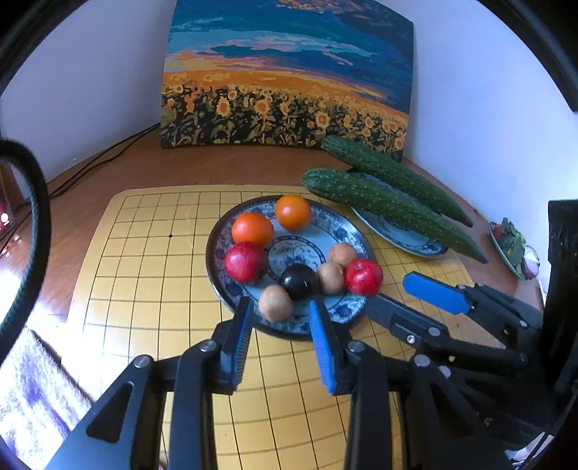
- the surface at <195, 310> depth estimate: 151 millimeters.
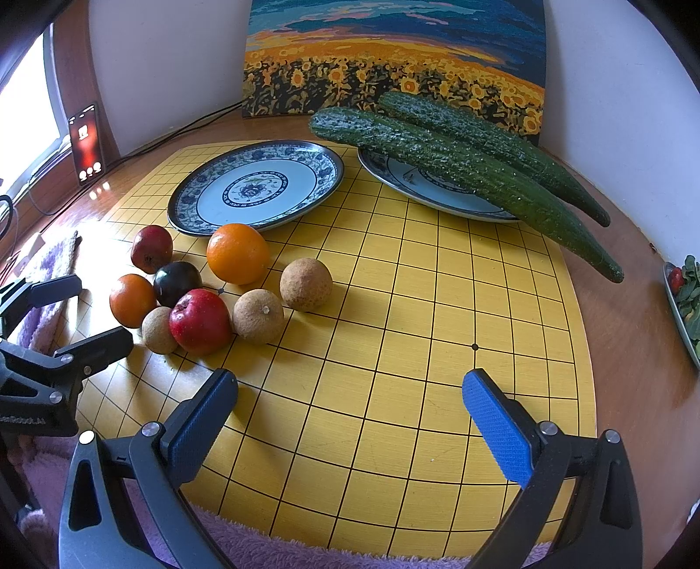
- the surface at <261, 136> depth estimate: 300 millimeters.
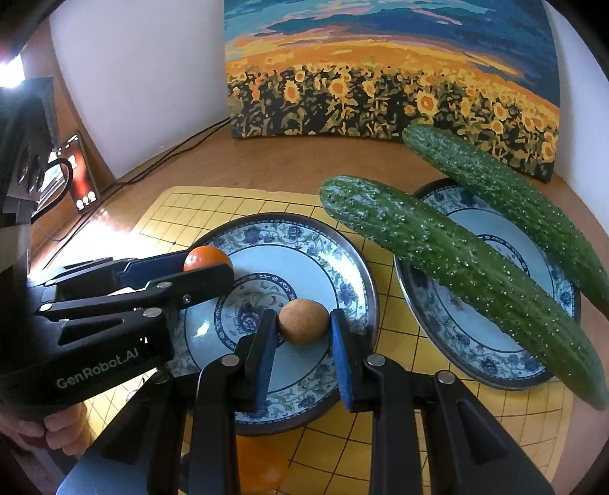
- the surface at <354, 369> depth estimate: 76 millimeters.
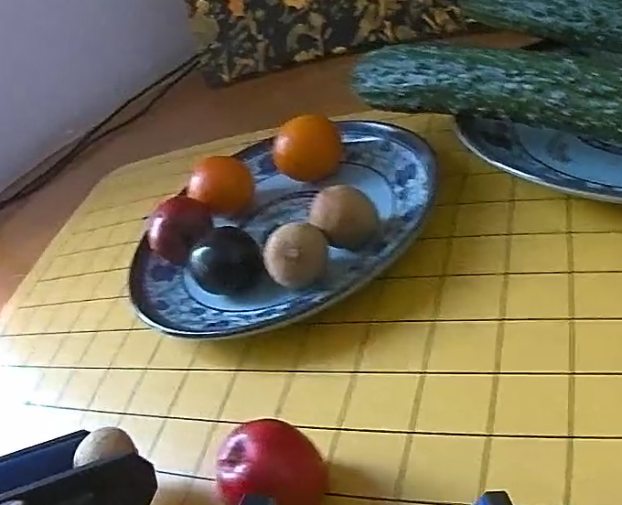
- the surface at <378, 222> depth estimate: 224 millimeters.
